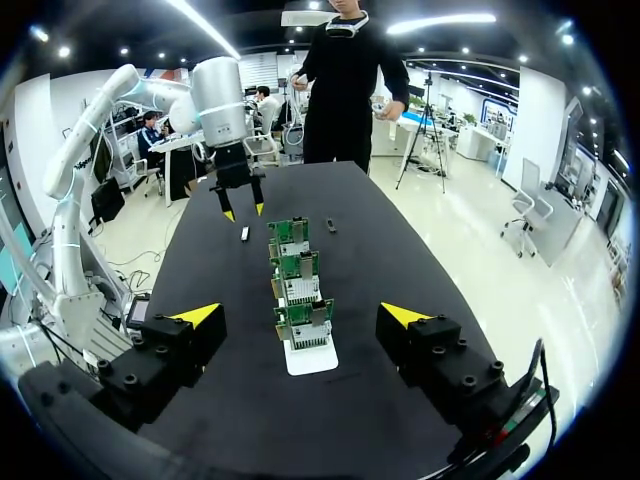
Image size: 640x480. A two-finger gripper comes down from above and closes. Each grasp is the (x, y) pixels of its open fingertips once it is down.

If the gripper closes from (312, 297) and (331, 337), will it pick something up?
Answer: Yes

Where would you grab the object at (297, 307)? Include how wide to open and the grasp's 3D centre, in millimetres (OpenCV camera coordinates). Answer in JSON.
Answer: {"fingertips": [[269, 318], [341, 313]], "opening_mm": 84, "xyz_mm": [-4, 95, 229]}

